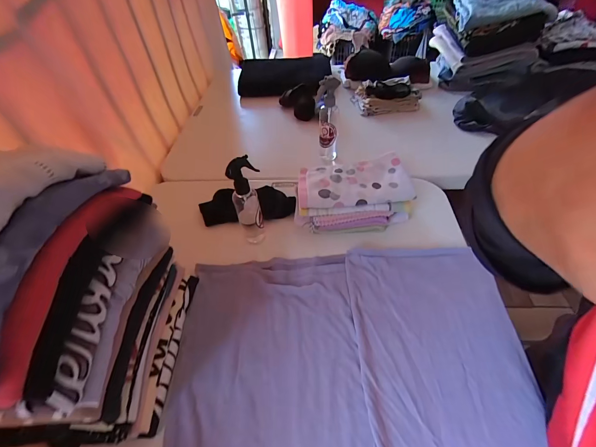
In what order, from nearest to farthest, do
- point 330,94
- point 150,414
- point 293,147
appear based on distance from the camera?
point 150,414 < point 330,94 < point 293,147

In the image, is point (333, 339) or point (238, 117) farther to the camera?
point (238, 117)

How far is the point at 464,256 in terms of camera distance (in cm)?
53.7

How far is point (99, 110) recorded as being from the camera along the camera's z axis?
0.620 meters

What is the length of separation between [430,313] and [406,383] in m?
0.125

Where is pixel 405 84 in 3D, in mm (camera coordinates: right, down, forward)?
(342, -442, 915)

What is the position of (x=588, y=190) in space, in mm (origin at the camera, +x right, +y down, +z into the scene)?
(85, -10, 84)

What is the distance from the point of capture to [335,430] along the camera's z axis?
38.7 cm

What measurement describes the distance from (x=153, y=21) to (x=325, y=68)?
616 millimetres

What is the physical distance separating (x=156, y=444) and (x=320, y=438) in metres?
0.223

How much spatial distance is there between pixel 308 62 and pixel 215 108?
40.5 cm

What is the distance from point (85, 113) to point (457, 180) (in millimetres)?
845

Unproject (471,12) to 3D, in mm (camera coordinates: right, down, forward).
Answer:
(512, -620, 848)

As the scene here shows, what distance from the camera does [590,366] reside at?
237 mm

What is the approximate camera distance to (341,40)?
2423 mm

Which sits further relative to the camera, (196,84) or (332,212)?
(196,84)

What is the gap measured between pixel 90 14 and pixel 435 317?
34.97 inches

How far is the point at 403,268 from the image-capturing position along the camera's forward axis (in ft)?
1.770

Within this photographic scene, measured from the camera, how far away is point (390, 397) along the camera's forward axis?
15.76 inches

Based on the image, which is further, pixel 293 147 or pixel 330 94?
pixel 293 147

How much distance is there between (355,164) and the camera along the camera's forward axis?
0.620 m

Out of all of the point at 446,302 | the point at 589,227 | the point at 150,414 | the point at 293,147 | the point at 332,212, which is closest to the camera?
the point at 589,227

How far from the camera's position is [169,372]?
435mm
